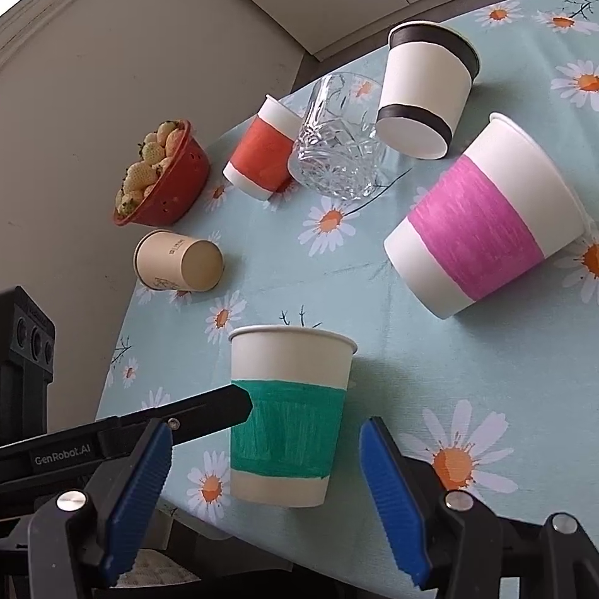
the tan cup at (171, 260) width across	2.2 inches
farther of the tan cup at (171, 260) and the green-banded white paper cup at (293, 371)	the tan cup
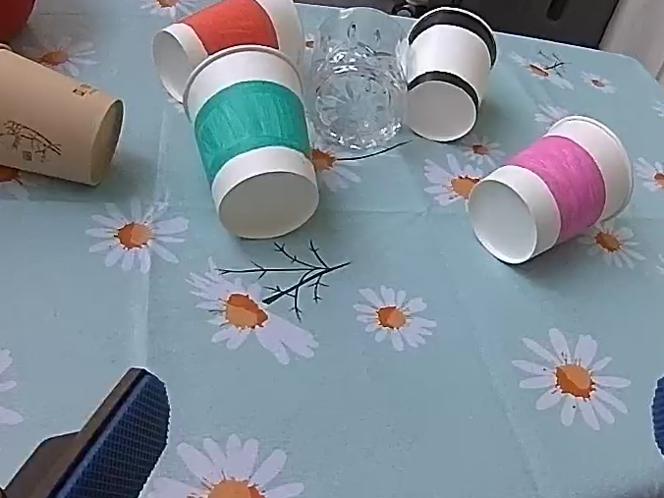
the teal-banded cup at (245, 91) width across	2.4 inches
